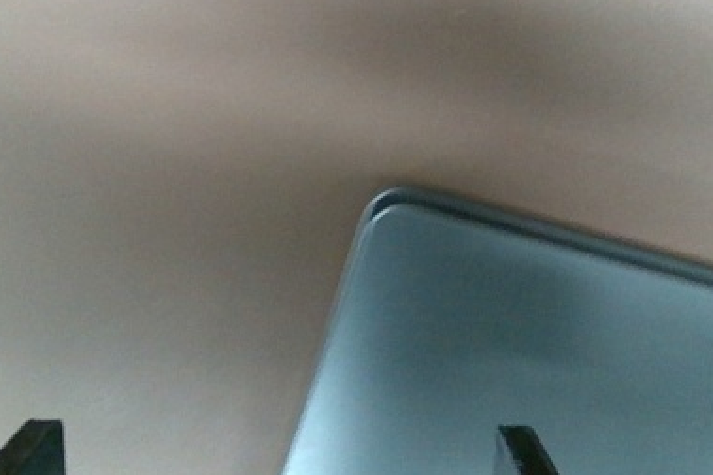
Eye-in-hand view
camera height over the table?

195 mm

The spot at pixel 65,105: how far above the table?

0 mm

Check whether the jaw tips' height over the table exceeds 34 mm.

yes

